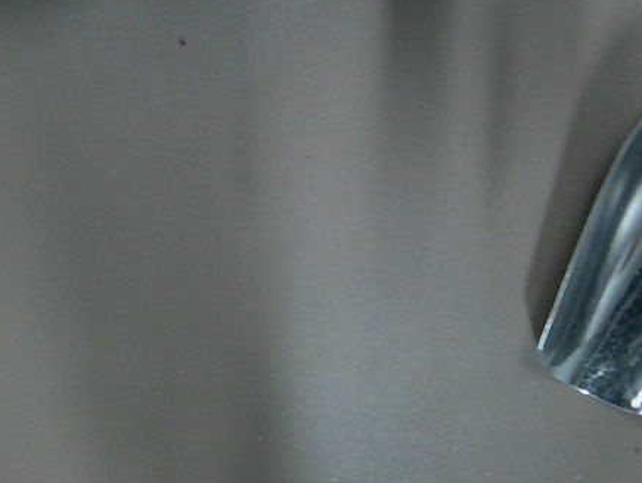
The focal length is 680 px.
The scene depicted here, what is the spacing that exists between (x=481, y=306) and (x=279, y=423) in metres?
0.10

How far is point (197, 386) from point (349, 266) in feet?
0.28

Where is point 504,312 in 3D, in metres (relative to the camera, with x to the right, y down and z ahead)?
(0.076, 0.030, 0.283)

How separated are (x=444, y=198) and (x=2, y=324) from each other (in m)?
0.19

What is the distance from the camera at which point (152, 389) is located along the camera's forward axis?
296mm

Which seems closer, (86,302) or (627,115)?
(627,115)

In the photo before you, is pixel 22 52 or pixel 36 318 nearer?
pixel 22 52

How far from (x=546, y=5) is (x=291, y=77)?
0.10m

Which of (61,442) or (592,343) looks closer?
(592,343)

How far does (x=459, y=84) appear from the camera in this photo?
0.872 ft

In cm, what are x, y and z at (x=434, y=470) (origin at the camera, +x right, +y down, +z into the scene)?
(5.0, 10.0, 29.8)

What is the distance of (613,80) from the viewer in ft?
0.86

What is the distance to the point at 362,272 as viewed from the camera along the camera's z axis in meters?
0.28

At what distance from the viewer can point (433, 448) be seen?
0.30 metres

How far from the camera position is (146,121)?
274mm

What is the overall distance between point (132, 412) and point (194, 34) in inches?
6.34

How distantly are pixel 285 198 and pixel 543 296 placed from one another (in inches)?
4.50

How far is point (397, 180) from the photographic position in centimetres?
27.4

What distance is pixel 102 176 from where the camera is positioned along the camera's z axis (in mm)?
279

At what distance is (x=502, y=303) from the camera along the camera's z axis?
11.11 inches

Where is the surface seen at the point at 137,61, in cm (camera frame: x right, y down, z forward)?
(-7.2, -7.1, 27.0)
